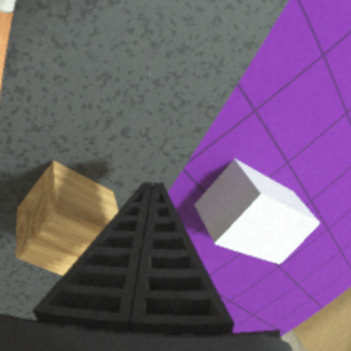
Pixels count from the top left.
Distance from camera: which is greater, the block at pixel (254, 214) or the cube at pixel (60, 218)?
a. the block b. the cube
a. the block
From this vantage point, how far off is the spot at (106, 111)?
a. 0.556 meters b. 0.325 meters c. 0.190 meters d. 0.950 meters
c. 0.190 meters
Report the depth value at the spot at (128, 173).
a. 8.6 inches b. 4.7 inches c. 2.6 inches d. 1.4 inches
a. 8.6 inches
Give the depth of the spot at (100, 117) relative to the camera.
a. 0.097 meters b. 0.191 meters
b. 0.191 meters
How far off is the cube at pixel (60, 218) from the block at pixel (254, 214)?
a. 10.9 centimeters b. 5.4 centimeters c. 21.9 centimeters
a. 10.9 centimeters
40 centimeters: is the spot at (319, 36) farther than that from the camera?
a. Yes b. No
b. No
